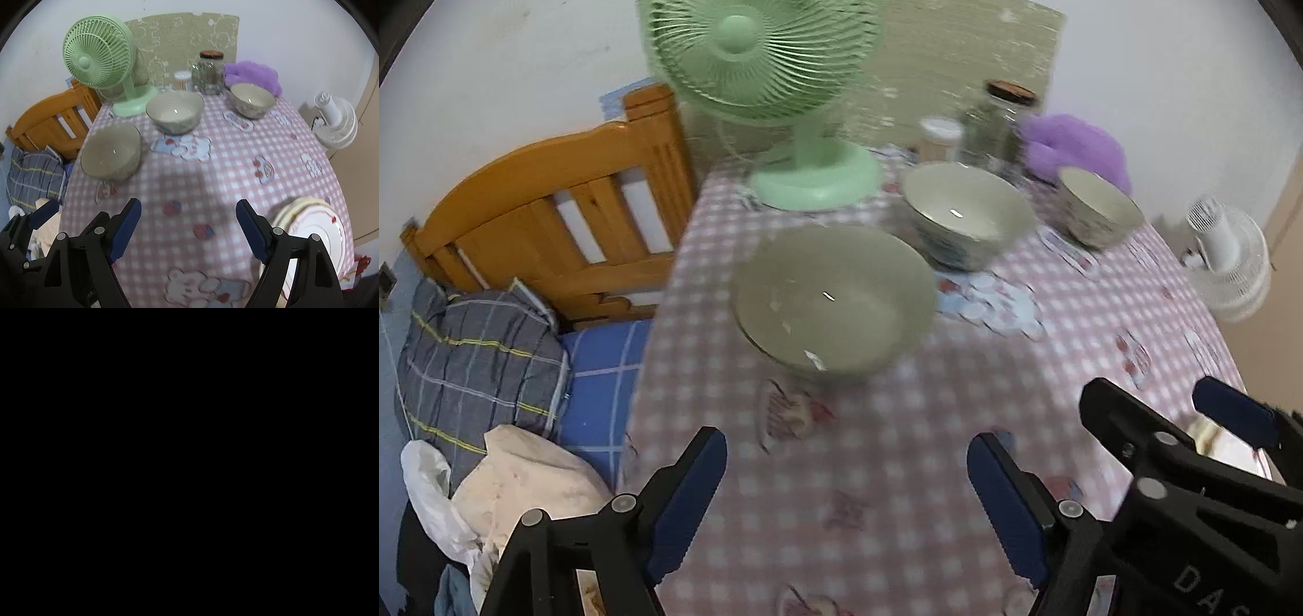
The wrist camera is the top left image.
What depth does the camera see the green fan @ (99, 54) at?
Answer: That's 19.5 centimetres.
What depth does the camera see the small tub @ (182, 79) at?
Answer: That's 38.8 centimetres.
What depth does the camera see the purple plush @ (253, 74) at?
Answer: That's 38.6 centimetres.
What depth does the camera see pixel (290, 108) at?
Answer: That's 40.4 centimetres.
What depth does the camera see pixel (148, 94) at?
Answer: That's 41.9 centimetres.
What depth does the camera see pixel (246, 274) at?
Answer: That's 16.9 centimetres.
